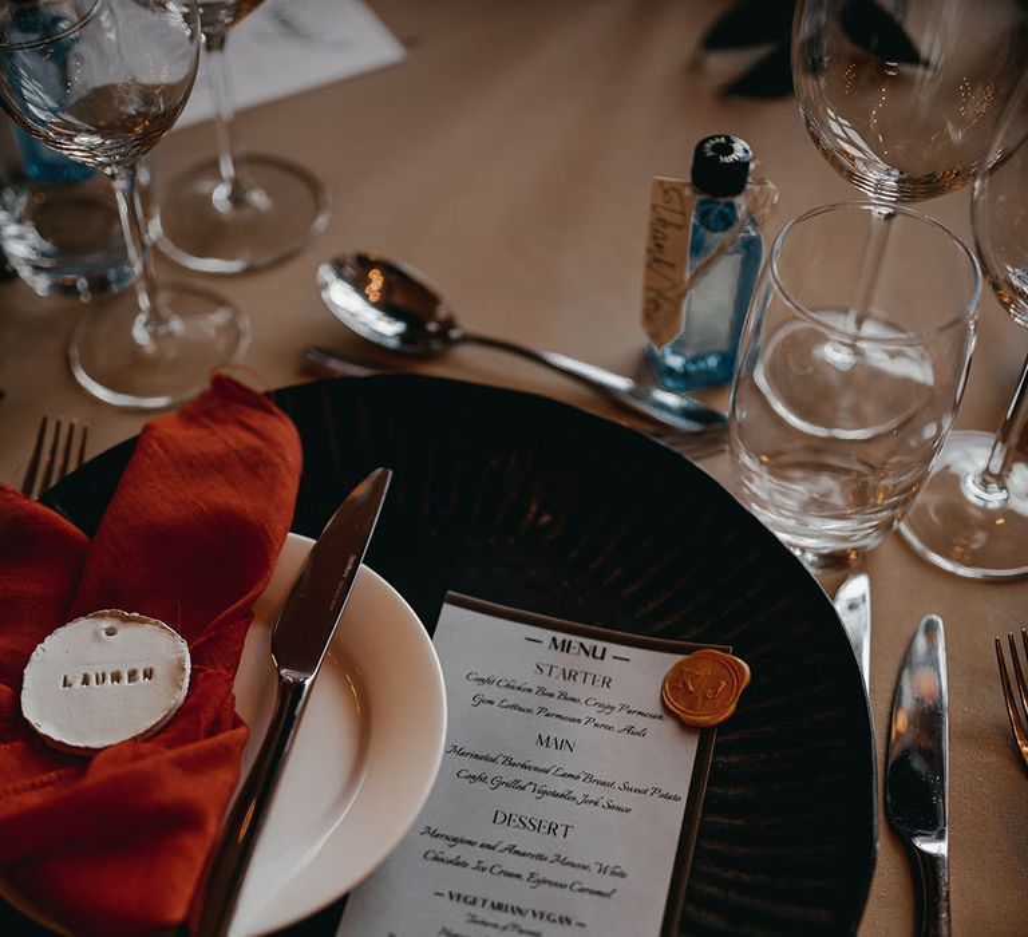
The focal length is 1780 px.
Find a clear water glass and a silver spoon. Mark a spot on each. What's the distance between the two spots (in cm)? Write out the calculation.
Clear water glass: pixel (850, 376), depth ≈ 68.9 cm
Silver spoon: pixel (438, 328), depth ≈ 71.4 cm
Gap in the image plane ≈ 16.2 cm
Depth gap = 71.4 - 68.9 = 2.5 cm
Straight-line distance = sqrt(gap in the image plane^2 + depth gap^2) = sqrt(16.2^2 + 2.5^2) = 16.4 cm
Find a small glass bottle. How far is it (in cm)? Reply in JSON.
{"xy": [722, 273], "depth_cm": 66.5}
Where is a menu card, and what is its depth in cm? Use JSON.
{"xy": [546, 790], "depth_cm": 54.0}
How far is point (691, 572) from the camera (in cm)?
59.0
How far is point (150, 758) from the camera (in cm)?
49.4
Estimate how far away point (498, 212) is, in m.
0.783
